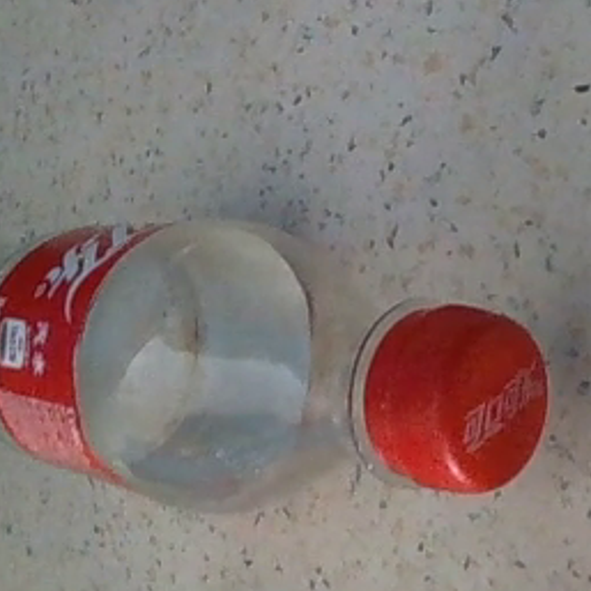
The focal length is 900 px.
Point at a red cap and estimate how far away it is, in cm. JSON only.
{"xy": [449, 396], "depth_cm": 13.7}
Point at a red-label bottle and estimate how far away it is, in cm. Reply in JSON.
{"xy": [146, 364], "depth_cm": 17.0}
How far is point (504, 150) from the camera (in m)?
0.18
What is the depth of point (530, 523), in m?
0.18
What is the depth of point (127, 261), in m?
0.18
